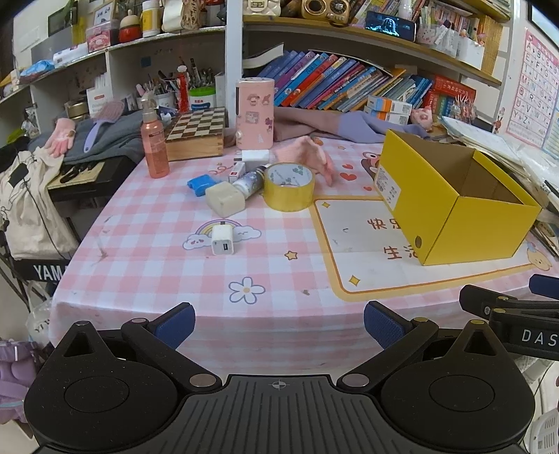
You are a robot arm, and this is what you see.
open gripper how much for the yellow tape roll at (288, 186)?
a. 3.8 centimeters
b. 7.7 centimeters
b. 7.7 centimeters

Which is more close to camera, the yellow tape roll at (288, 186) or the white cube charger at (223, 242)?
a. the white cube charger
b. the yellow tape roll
a. the white cube charger

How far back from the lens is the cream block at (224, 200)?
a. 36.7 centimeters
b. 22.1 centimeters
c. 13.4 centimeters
a. 36.7 centimeters

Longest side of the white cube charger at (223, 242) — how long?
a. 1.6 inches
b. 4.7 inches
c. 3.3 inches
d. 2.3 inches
a. 1.6 inches

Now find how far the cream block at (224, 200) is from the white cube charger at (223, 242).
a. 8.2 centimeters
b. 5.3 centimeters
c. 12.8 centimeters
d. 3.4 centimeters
a. 8.2 centimeters

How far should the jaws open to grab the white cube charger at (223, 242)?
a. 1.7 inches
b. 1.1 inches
b. 1.1 inches

